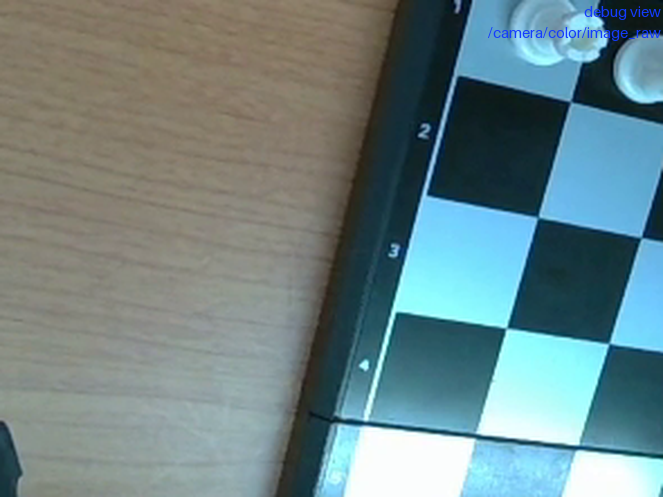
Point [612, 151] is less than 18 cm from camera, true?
No
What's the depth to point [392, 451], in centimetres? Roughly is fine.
24 cm
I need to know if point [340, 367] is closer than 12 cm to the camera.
No
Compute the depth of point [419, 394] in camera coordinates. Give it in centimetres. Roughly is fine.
24 cm
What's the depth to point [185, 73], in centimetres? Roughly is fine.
22 cm
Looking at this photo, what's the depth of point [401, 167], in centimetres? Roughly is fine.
22 cm
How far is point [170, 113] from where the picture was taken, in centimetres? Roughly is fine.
22 cm
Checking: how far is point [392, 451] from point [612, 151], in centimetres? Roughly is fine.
10 cm
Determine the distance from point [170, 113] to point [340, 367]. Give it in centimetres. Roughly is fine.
8 cm
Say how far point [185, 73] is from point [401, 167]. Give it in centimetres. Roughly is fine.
6 cm
